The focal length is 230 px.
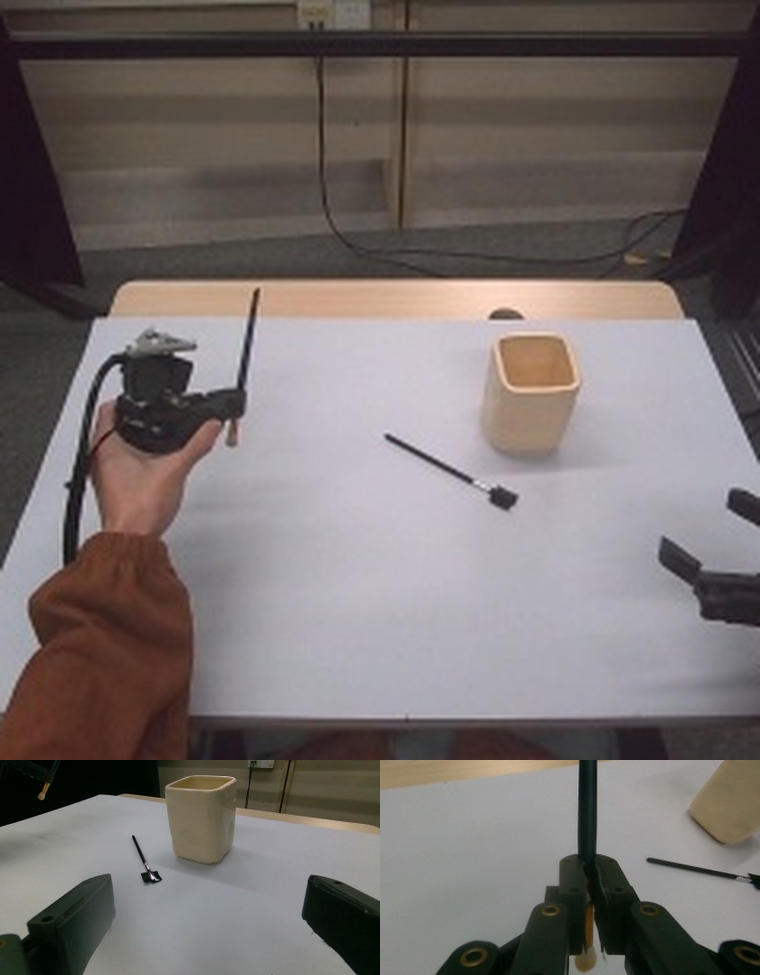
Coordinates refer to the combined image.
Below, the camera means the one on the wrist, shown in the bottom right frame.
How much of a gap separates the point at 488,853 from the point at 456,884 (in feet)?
0.147

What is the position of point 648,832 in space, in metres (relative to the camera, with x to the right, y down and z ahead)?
(0.102, -0.046, 0.301)

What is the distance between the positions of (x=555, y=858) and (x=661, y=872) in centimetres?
12.4

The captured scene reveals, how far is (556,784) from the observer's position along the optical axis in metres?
0.320

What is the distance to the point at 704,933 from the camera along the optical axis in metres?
0.235

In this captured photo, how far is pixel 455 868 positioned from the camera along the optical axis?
0.220 metres

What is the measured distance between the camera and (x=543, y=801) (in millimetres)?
296

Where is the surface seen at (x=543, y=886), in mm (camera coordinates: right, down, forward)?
(-27, 19, 228)

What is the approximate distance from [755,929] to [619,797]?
22.4 centimetres

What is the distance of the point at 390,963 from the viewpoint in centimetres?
16.8

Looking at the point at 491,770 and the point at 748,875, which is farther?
the point at 491,770

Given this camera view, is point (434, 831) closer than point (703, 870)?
Yes

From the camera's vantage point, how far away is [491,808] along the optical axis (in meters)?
0.272

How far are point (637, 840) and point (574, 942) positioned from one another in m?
0.233

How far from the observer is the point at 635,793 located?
34.3cm

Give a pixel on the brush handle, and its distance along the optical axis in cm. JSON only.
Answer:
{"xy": [587, 800], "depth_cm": 8.7}

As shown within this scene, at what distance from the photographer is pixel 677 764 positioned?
1.367ft

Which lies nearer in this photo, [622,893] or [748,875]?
[622,893]
